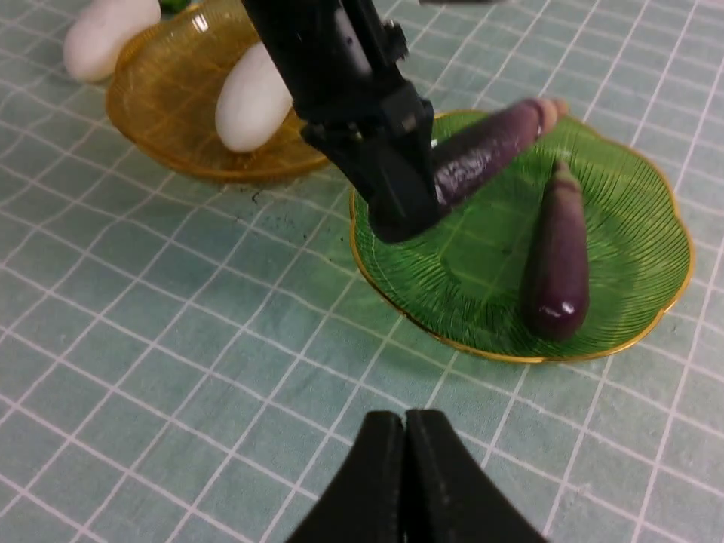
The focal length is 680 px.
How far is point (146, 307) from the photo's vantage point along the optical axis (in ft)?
1.643

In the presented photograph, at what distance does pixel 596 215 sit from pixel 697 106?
19.6 centimetres

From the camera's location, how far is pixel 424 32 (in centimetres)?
71.8

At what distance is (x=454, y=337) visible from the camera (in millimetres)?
472

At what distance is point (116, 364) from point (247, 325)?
0.298 feet

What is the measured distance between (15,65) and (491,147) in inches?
19.78

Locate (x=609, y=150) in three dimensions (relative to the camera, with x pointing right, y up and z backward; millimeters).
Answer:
(200, 98, -551)

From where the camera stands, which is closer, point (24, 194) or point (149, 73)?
point (24, 194)

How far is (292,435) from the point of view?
17.17 inches

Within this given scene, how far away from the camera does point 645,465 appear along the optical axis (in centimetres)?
42.3

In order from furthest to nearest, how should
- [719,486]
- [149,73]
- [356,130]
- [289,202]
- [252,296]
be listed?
[149,73]
[289,202]
[252,296]
[719,486]
[356,130]

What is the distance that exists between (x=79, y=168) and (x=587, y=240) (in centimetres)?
42.6

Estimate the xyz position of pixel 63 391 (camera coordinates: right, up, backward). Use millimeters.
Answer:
(-197, -80, -459)

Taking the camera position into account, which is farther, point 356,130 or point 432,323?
point 432,323

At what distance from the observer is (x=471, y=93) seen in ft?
2.143

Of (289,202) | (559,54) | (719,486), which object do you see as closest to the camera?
(719,486)

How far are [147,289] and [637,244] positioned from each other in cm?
37.2

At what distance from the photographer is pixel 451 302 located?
50.1cm

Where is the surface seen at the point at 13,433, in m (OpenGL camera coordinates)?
(-0.220, -0.102, -0.440)

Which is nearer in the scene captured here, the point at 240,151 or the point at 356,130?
the point at 356,130

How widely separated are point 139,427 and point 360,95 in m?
0.252

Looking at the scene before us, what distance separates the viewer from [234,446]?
432mm

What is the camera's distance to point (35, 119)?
0.637 meters
